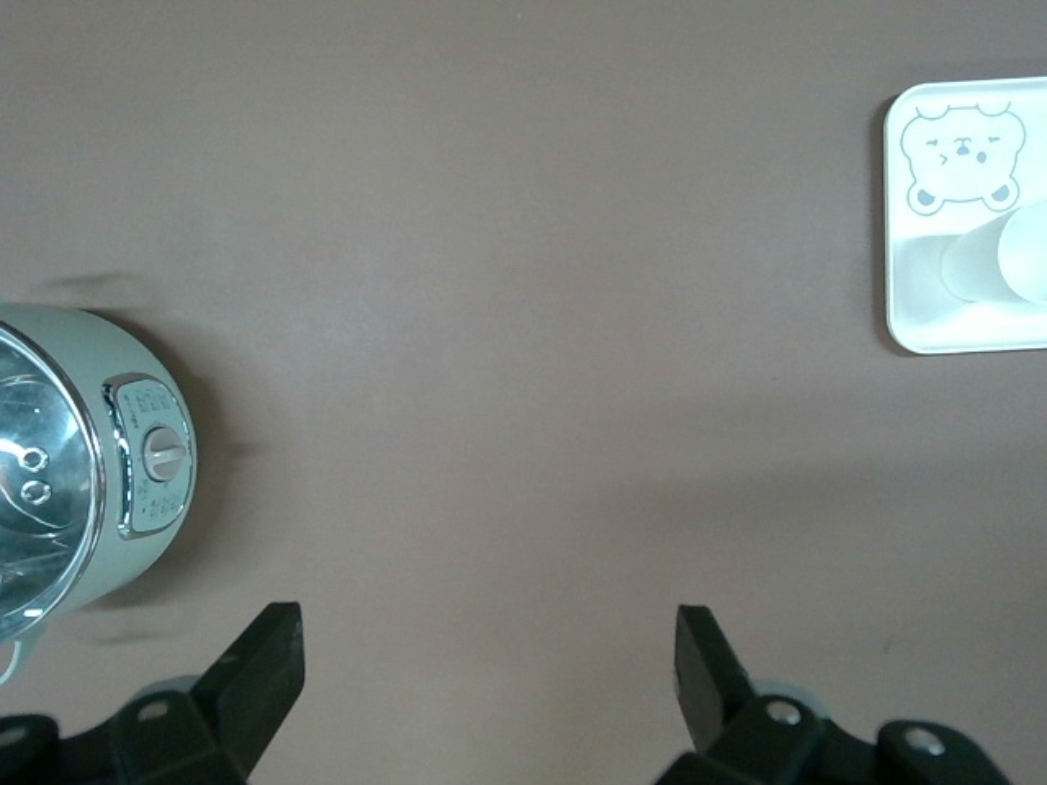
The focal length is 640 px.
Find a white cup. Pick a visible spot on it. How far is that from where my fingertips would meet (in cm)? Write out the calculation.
Where the fingertips would meet: at (488, 639), depth ~ 16.4 cm
White cup: at (993, 262), depth ~ 47.1 cm
Forward = object depth - fingertip depth = 47.1 - 16.4 = 30.7 cm
Right of the fingertips ~ 35.9 cm
Down from the fingertips ~ -16.5 cm
Distance = sqrt(forward**2 + right**2 + down**2) = sqrt(30.7**2 + 35.9**2 + (-16.5)**2) = 50.0 cm
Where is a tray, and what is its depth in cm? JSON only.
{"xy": [966, 143], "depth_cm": 52.5}
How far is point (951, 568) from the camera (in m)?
0.550
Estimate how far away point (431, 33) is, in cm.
52.7
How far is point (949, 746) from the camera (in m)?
0.095
